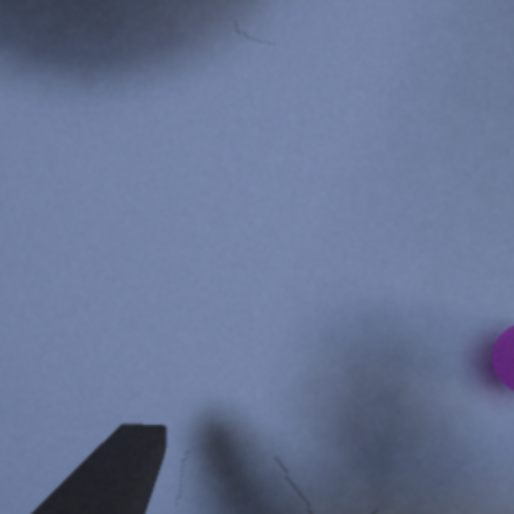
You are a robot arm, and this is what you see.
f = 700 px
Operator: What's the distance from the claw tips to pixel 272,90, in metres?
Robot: 0.086 m
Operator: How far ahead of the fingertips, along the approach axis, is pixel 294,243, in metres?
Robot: 0.038 m
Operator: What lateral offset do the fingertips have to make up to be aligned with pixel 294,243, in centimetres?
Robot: left: 2.5 cm
